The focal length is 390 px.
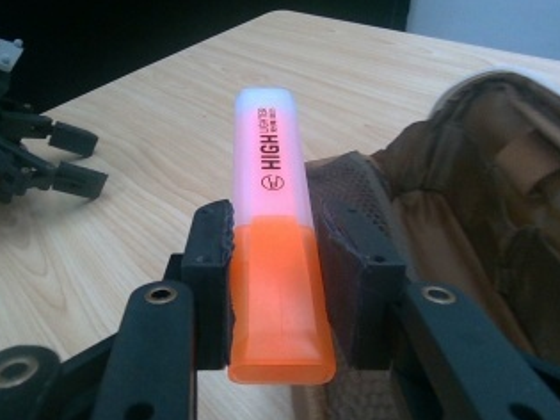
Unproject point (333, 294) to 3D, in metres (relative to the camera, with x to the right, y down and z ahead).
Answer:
(0.011, 0.018, 0.086)

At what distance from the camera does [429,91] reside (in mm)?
401

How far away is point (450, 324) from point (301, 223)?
4.4 centimetres

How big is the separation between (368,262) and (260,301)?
0.03m

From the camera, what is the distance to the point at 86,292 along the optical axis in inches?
9.74

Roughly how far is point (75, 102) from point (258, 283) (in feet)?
1.57

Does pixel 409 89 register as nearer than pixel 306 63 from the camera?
Yes

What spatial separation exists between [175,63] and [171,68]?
18 mm

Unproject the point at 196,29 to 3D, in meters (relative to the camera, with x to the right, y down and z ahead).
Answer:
(-0.163, -0.351, 0.737)

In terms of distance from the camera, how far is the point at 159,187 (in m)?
0.32

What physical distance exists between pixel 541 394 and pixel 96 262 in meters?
0.27

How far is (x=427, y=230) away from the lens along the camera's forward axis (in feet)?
0.85

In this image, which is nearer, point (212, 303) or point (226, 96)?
point (212, 303)

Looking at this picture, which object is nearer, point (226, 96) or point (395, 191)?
point (395, 191)

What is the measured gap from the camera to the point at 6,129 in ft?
0.98

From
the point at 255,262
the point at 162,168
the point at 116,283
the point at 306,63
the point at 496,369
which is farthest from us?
the point at 306,63

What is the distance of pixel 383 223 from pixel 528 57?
367mm

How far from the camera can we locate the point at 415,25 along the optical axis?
1.81 metres

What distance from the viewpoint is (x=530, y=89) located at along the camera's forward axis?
180 mm

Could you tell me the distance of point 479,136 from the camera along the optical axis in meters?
0.22

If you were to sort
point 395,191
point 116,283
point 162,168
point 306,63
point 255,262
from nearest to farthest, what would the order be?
1. point 255,262
2. point 116,283
3. point 395,191
4. point 162,168
5. point 306,63

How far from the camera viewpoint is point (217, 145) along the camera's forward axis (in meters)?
0.36

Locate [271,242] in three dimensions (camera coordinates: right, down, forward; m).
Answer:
(-0.002, 0.008, 0.094)
